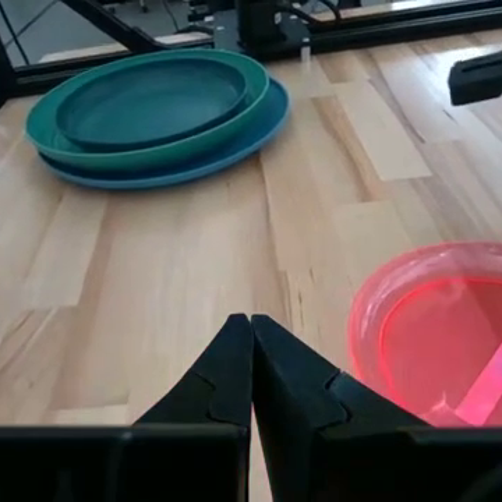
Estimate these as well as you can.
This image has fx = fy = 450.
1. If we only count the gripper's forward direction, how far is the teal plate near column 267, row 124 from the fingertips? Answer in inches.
13.4 in
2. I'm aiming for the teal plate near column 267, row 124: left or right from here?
right
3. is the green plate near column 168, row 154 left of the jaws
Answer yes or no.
yes
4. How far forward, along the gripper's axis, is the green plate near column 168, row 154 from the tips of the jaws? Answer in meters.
0.284 m
